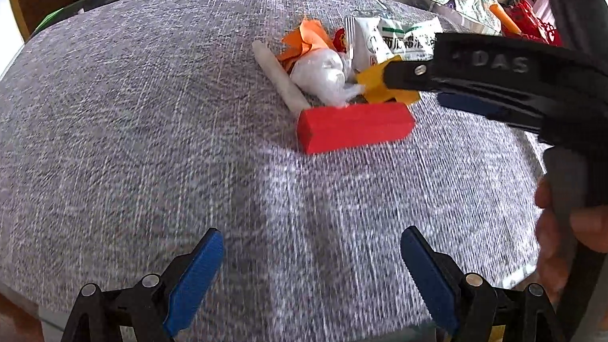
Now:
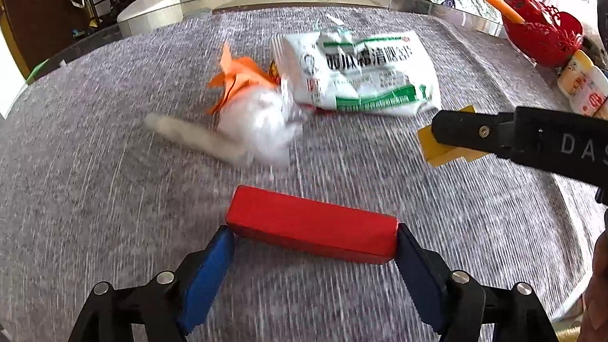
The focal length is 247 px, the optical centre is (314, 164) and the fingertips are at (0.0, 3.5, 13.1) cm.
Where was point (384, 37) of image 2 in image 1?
[421, 28]
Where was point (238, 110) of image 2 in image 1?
[314, 65]
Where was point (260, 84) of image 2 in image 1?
[329, 49]
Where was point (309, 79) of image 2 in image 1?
[372, 56]
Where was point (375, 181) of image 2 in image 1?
[410, 123]
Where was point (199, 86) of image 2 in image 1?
[262, 36]
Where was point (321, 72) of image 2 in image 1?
[379, 51]
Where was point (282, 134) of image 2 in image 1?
[346, 90]
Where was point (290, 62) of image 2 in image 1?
[357, 39]
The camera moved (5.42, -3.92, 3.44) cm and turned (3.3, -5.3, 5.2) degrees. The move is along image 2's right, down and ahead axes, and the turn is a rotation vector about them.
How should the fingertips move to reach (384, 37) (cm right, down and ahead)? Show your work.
Match in image 1: (421, 28)
Lens distortion: too large to triangulate
Depth by eye ≈ 14.8 cm
Right of the camera ≈ 4.8 cm
Down from the camera ≈ -8.6 cm
Offset = (right, down, depth) - fingertips = (4.8, -8.6, 14.8) - (0.0, 3.5, 13.1) = (4.8, -12.1, 1.7) cm
Between the fingers? no
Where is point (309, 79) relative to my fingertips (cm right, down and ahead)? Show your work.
Match in image 1: (372, 56)
Lens distortion: small
Without the rotation = (372, 56) rotated by (-3.3, 5.3, -5.2) degrees = (385, 64)
Shift in x = 385 - 309 = 76 px
Pixels from centre = 385 - 314 = 71 px
Depth = (focal length * move right - pixels from centre * move ahead) / shift = (247 * 5.42 - 71 * 3.44) / 76 = (1338.74 - 244.24) / 76 = 1094.5 / 76 = 14.4 cm
Right of the camera ≈ -0.3 cm
Down from the camera ≈ -5.2 cm
Offset = (right, down, depth) - fingertips = (-0.3, -5.2, 14.4) - (0.0, 3.5, 13.1) = (-0.3, -8.7, 1.3) cm
Between the fingers? no
